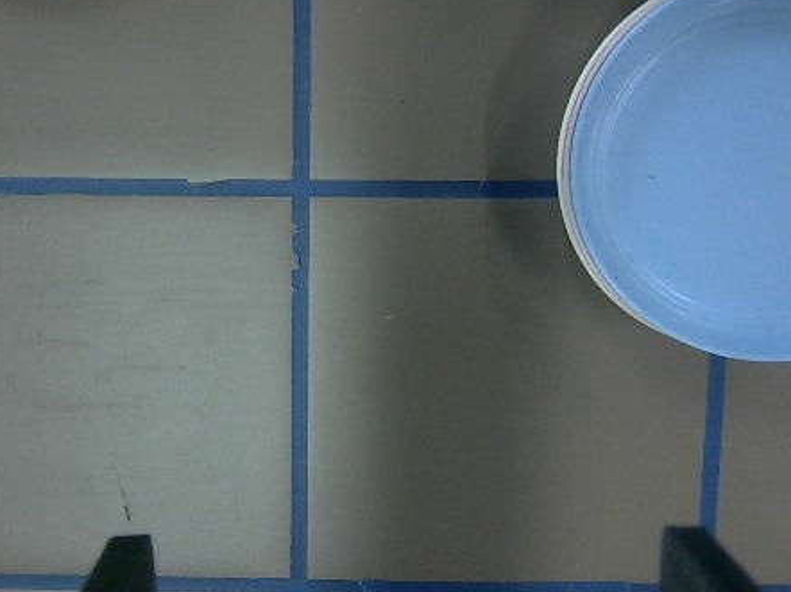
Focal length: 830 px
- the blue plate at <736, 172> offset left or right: right 20.8 centimeters
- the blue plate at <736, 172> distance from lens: 45.8 centimeters
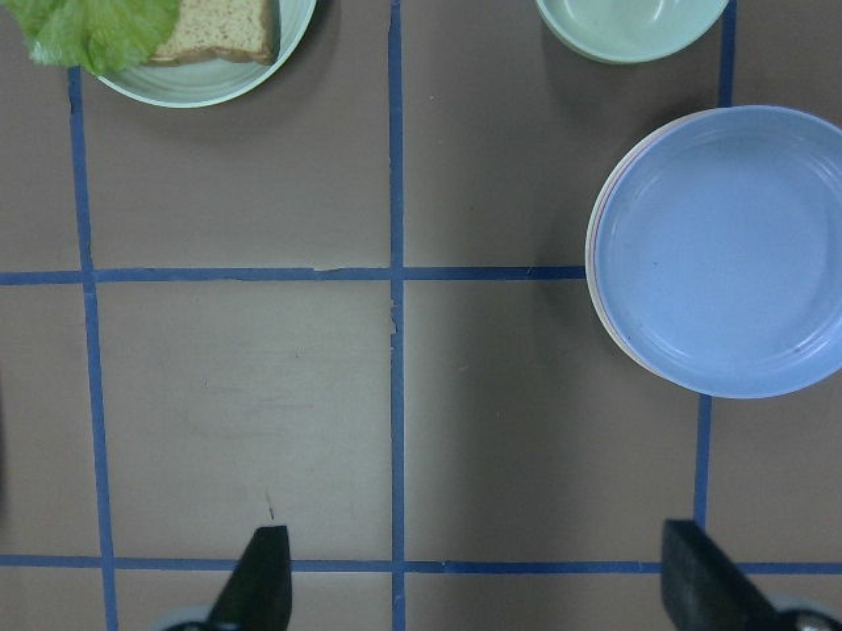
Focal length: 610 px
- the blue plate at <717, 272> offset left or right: right 20.7 centimeters
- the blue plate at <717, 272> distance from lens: 45.7 centimeters
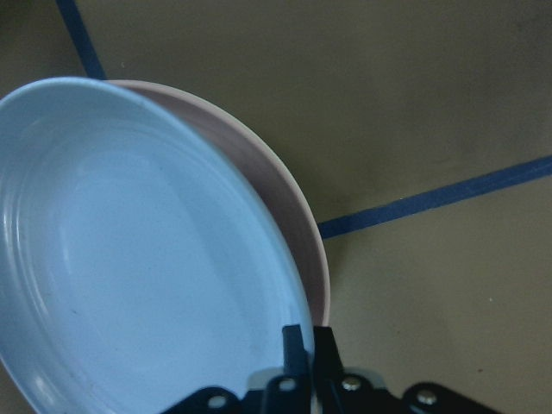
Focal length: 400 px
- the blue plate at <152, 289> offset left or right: left 8.1 centimeters
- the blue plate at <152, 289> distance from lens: 21.7 centimeters
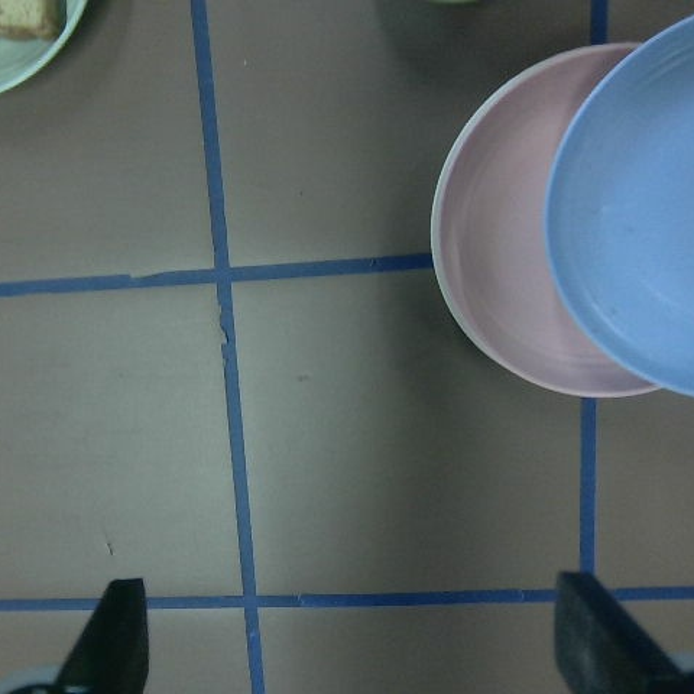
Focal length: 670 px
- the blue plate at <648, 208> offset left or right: right 20.9 centimeters
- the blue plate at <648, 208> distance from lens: 41.8 centimeters
